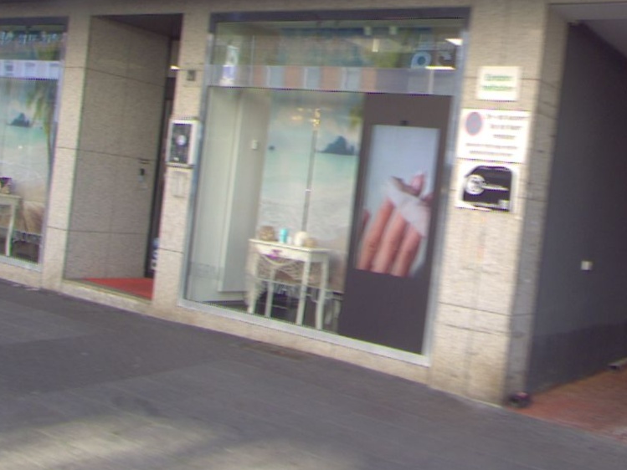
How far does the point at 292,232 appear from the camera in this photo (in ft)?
27.1

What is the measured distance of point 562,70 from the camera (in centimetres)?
642

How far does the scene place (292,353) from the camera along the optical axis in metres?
7.31

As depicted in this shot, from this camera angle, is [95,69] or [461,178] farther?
[95,69]

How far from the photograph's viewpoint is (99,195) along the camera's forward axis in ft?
32.2

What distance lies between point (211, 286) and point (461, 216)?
10.6 feet

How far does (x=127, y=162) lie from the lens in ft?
33.0

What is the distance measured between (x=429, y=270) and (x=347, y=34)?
264 cm

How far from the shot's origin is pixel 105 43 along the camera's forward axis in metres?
9.63

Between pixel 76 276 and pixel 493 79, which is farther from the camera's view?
pixel 76 276

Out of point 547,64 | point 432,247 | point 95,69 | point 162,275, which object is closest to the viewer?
point 547,64

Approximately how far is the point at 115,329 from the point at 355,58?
3316 millimetres

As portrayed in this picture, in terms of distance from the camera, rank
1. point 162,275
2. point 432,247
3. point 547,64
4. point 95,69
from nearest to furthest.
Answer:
point 547,64 → point 432,247 → point 162,275 → point 95,69

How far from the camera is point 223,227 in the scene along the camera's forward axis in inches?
344

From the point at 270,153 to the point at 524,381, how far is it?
350 centimetres

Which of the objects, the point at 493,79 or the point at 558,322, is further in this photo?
the point at 558,322

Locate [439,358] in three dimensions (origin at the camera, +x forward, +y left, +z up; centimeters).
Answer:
(646, -100, -94)

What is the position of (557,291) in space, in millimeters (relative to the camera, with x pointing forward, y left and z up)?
(6759, -2053, -458)

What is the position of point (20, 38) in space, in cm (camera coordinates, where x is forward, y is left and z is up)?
(1123, 370, 243)

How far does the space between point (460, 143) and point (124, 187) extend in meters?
4.92

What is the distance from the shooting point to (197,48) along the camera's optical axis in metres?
8.36

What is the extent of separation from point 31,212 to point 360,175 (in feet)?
18.0

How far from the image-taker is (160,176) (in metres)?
10.4
